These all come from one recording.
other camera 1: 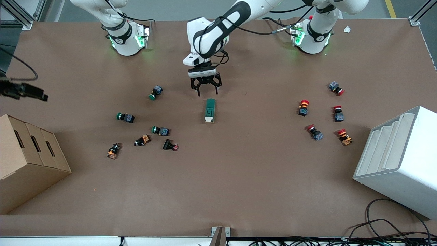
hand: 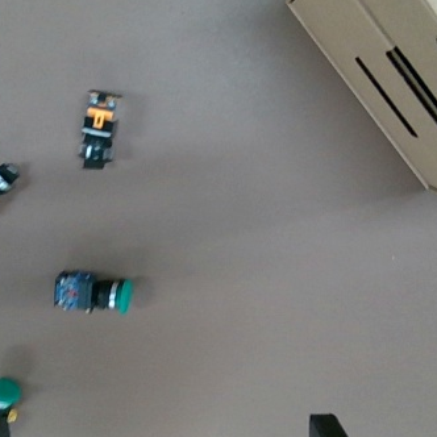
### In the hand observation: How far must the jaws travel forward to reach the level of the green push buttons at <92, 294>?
It's 38.4 cm.

